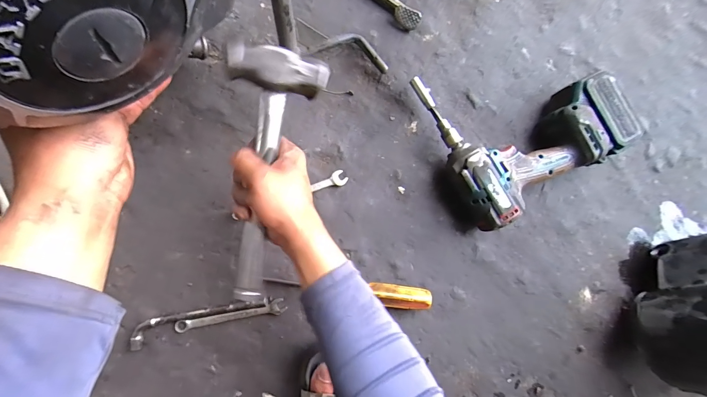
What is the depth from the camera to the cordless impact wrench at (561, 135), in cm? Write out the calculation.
Edge pixels: (437, 128), (643, 128)
Real size across the view ≈ 28.8 cm
Apparent size = 643 − 437 = 206 px
Focal length ≈ 320 px
Depth = focal length × real size / apparent size = 320 × 28.8 / 206 = 44.7 cm
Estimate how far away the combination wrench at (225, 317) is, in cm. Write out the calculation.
Edge pixels: (174, 327), (286, 306)
Real size across the view ≈ 14.9 cm
Apparent size = √((286 − 174)² + (327 − 306)²) = 114 px
Depth = focal length × real size / apparent size = 320 × 14.9 / 114 = 41.8 cm
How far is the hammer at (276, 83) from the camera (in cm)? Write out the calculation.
Edge pixels: (240, 39), (248, 301)
Real size across the view ≈ 26.4 cm
Apparent size = √((248 − 240)² + (301 − 39)²) = 262 px
Depth = focal length × real size / apparent size = 320 × 26.4 / 262 = 32.2 cm
